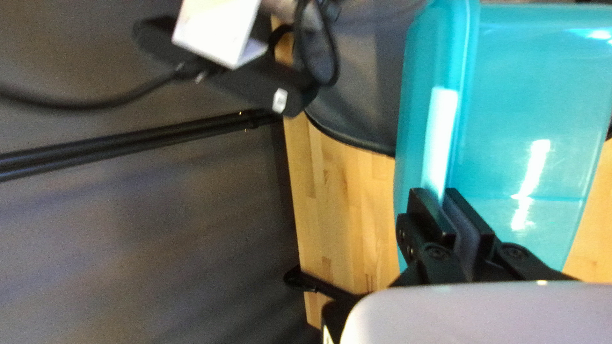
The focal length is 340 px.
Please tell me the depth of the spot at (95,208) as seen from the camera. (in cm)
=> 70.6 centimetres
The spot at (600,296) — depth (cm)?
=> 7.4 centimetres
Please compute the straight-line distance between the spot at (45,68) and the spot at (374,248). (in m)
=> 0.686 metres
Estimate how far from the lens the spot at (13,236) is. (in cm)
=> 61.7 centimetres
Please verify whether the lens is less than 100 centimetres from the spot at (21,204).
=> Yep
